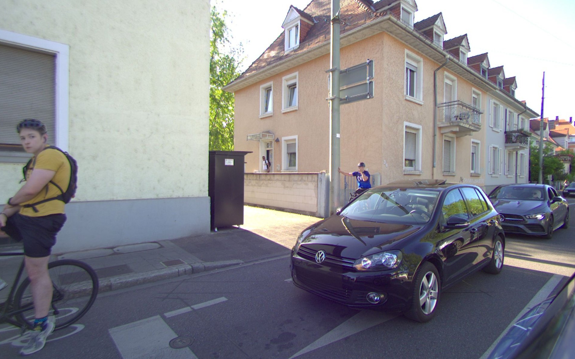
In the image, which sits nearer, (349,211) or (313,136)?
(349,211)

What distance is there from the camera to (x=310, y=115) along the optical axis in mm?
15225

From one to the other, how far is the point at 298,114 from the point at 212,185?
30.9ft

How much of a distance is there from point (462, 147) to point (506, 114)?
9496 mm

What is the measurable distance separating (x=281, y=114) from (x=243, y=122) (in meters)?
4.08

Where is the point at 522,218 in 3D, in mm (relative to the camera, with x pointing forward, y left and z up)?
(7824, -6077, -981)

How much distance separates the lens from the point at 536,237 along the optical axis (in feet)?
25.6

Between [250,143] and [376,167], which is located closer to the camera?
[376,167]

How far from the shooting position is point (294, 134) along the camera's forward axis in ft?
52.9

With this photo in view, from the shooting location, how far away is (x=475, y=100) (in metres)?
19.0

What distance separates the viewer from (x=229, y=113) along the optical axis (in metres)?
30.1

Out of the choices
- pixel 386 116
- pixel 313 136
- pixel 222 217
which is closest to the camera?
pixel 222 217

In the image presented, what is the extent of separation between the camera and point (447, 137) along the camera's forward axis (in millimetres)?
16638

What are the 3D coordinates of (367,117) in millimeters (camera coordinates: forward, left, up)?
(12710, -3390, 2539)

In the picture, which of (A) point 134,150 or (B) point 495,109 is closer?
(A) point 134,150

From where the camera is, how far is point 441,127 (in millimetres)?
15691

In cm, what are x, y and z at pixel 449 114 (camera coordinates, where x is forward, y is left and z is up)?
(1680, -905, 348)

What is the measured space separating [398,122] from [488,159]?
12017 millimetres

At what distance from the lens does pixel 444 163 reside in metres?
16.0

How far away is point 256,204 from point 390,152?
604 centimetres

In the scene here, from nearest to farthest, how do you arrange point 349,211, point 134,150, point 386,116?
1. point 349,211
2. point 134,150
3. point 386,116

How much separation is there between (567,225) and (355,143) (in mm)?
7477

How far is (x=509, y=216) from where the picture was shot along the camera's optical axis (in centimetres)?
800
